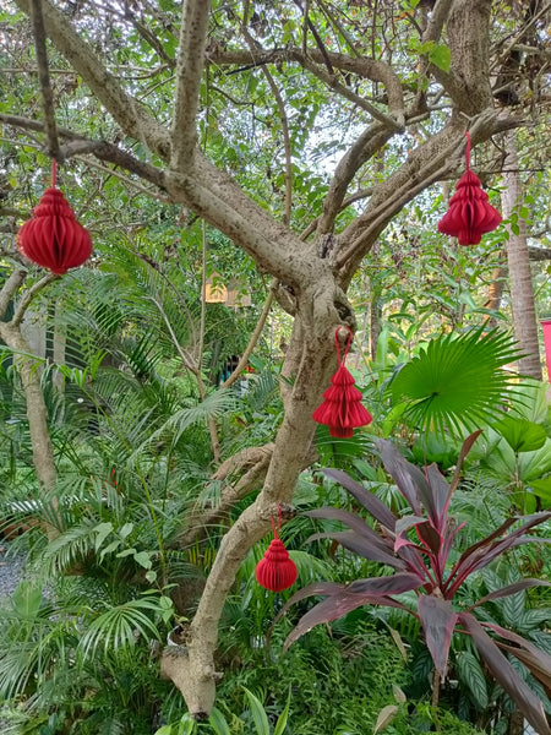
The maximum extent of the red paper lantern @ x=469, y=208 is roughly 0.19 m.
